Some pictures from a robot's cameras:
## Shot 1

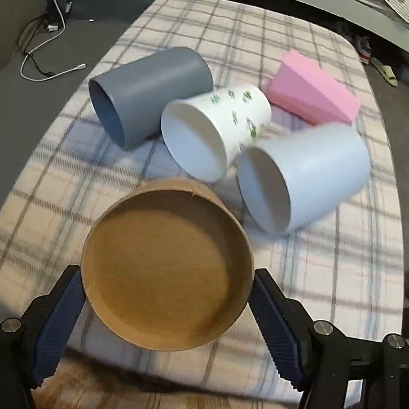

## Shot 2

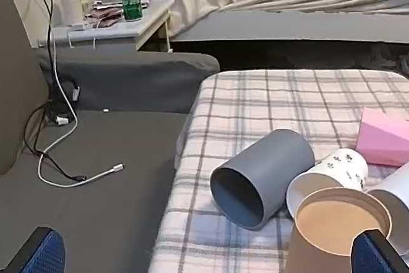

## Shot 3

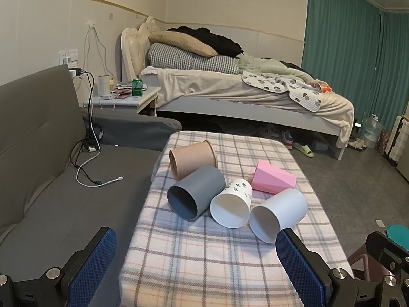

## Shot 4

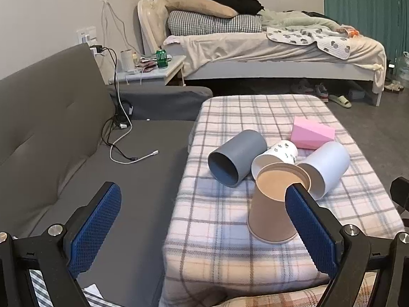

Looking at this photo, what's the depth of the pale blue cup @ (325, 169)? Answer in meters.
0.294m.
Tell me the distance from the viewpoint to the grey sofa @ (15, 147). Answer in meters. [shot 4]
0.514m.
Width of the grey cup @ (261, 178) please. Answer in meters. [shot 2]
0.070m.
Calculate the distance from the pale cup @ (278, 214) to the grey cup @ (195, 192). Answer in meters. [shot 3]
0.140m.
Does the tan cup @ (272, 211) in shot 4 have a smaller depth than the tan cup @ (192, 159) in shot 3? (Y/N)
Y.
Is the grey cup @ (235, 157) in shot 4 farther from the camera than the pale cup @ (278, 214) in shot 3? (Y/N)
Y.
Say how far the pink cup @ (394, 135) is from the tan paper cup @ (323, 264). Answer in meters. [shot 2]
0.240m.
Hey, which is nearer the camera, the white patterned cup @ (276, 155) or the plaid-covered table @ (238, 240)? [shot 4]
The plaid-covered table.
